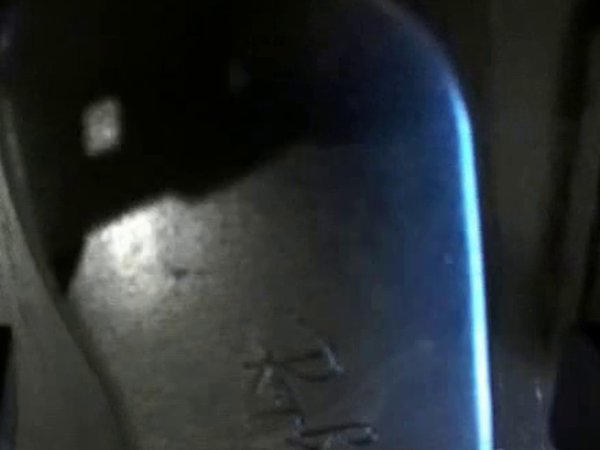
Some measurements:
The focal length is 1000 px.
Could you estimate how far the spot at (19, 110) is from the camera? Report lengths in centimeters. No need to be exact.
Around 15 cm.

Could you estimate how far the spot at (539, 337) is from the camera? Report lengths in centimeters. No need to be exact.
Around 24 cm.

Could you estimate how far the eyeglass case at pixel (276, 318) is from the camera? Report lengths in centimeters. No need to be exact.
Around 18 cm.

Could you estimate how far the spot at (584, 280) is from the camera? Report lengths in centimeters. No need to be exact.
Around 23 cm.

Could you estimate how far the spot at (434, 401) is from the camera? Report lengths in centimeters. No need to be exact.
Around 20 cm.

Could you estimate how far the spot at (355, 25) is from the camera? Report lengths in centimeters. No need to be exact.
Around 16 cm.

